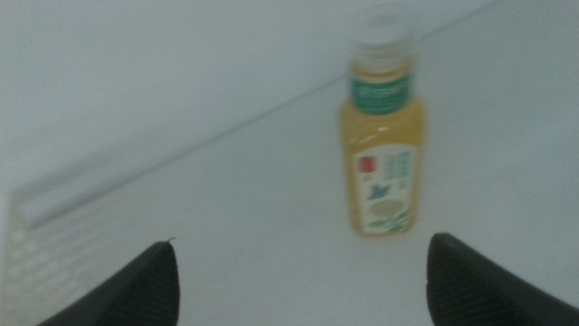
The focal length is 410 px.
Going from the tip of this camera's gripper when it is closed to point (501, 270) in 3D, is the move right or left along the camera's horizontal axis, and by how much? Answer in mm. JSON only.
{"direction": "right", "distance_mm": 43}

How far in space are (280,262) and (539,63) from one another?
0.382m

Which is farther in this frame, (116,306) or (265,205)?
(265,205)

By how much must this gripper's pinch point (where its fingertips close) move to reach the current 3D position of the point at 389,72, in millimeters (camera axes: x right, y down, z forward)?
(54, -84, 130)

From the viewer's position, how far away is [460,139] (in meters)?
0.439

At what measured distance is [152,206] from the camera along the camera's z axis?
47.3 centimetres

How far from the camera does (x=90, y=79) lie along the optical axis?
40.8cm

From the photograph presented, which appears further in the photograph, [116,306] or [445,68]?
[445,68]

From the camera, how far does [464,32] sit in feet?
1.810

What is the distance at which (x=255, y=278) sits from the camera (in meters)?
0.383

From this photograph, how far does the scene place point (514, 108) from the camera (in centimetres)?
45.0

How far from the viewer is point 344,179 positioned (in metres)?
0.437

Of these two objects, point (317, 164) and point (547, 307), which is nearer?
point (547, 307)

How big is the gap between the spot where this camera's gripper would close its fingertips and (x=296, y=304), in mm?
257

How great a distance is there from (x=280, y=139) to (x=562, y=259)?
30.8cm

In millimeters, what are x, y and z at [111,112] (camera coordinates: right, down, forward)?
(-196, -56, 442)

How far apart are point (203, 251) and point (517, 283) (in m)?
0.363

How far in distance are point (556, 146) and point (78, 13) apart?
0.467 m

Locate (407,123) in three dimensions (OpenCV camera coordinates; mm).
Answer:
(77, -28, 279)

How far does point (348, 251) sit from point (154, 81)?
0.268 m

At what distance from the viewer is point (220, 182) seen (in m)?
0.474

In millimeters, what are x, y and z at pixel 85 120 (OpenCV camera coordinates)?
(-220, -47, 435)

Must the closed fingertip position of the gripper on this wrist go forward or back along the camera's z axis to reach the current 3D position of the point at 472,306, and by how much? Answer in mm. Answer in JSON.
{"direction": "back", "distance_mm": 26}

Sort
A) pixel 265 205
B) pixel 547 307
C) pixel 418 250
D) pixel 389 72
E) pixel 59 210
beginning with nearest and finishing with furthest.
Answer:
pixel 547 307
pixel 389 72
pixel 418 250
pixel 265 205
pixel 59 210

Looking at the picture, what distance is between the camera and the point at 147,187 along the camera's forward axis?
49.4 centimetres

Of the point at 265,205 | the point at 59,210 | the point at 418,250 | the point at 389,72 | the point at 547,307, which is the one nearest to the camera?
the point at 547,307

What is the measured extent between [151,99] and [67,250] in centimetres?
19.2
